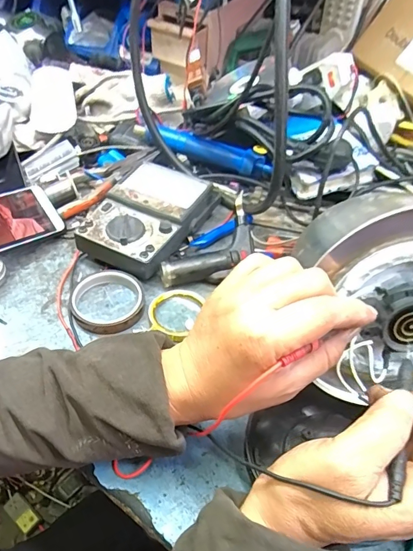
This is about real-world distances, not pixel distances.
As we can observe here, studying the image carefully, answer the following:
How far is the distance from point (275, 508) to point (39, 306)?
366 mm

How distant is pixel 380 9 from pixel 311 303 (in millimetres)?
649

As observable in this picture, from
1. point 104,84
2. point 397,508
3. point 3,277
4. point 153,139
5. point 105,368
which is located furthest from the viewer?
point 104,84

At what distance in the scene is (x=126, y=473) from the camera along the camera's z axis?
330 mm

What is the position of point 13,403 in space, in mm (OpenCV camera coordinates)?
(-156, 104, 295)

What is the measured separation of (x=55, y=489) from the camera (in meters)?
1.01

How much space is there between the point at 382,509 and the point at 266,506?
0.214 feet

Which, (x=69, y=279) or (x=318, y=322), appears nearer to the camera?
(x=318, y=322)

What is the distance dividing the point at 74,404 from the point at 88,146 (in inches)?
19.71

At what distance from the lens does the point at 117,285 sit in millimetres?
515

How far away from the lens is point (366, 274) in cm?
33.0

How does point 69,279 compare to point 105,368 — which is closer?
point 105,368

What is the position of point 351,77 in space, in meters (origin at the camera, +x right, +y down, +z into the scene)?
(0.174, -0.231, 0.676)

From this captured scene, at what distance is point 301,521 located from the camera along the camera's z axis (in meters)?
0.23

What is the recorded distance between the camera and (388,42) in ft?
2.49

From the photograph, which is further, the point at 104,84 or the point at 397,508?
the point at 104,84

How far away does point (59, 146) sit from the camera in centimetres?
67.7

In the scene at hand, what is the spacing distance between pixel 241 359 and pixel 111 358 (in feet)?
0.36

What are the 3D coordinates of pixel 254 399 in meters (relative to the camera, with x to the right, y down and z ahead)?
(0.031, 0.088, 0.277)

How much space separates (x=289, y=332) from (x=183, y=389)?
8.5cm

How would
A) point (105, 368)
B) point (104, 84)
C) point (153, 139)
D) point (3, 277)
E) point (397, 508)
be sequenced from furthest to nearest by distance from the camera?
point (104, 84) → point (153, 139) → point (3, 277) → point (105, 368) → point (397, 508)

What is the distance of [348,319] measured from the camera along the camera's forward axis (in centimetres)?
27.7

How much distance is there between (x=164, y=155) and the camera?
681 mm
